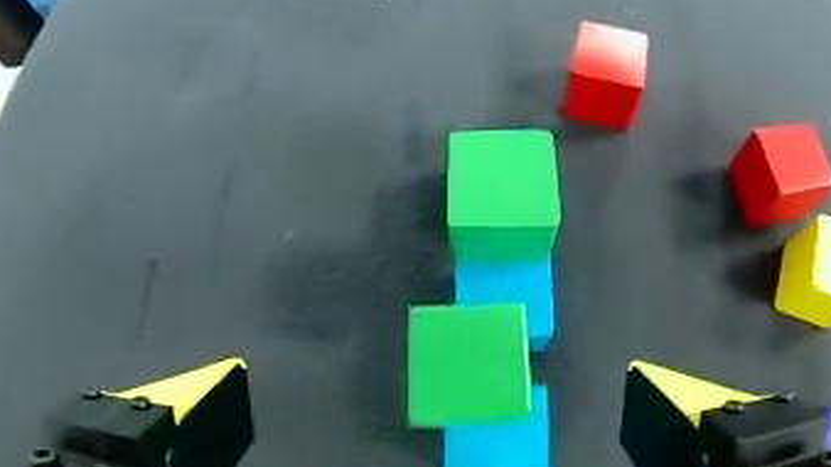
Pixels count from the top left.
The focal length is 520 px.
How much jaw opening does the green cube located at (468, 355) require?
2.9 cm

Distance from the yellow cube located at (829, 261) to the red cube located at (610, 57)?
11.8 cm

